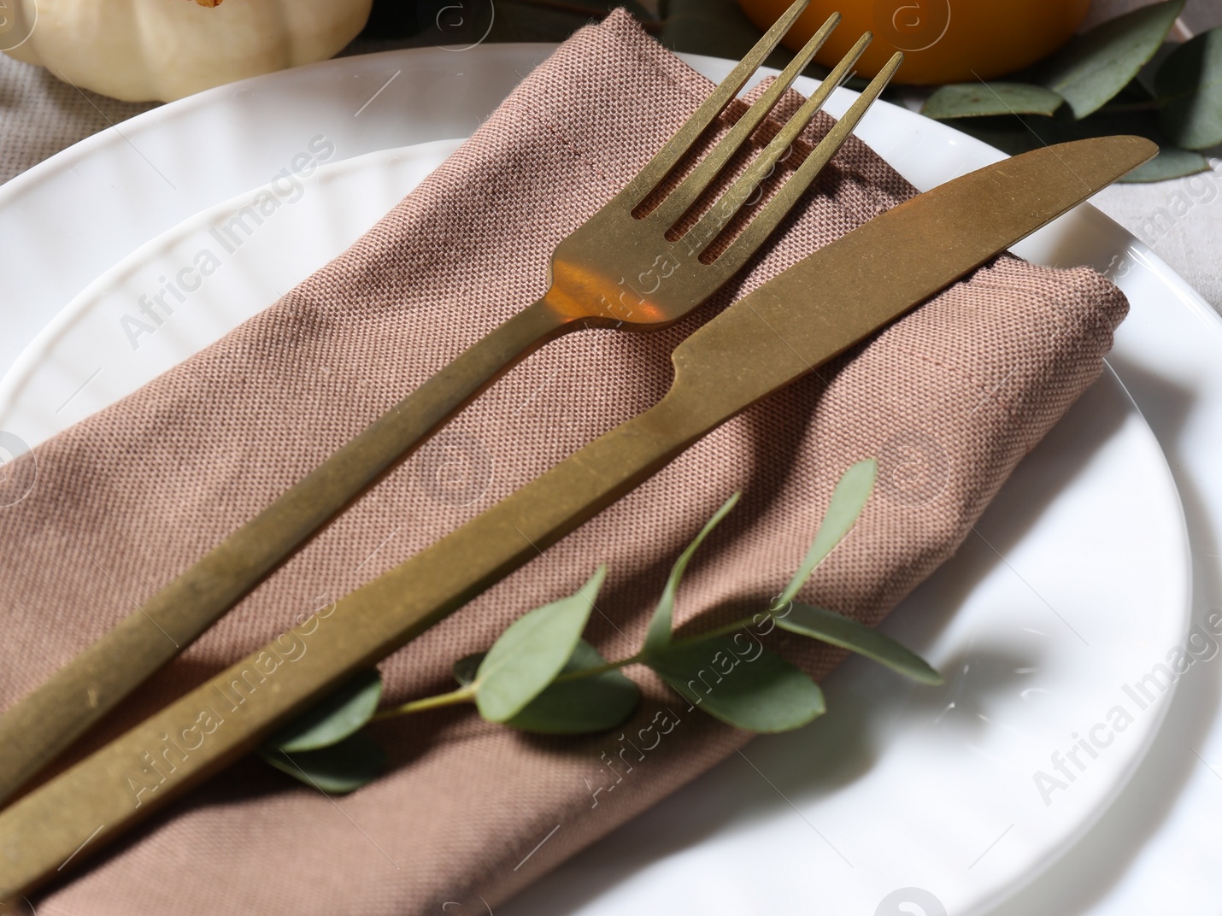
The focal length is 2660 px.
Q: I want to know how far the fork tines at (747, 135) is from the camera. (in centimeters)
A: 42.8
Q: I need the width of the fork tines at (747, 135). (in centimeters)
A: 2.2
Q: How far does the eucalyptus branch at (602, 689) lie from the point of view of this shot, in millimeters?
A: 360
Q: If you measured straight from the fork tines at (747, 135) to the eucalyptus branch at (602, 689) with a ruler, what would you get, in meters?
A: 0.106
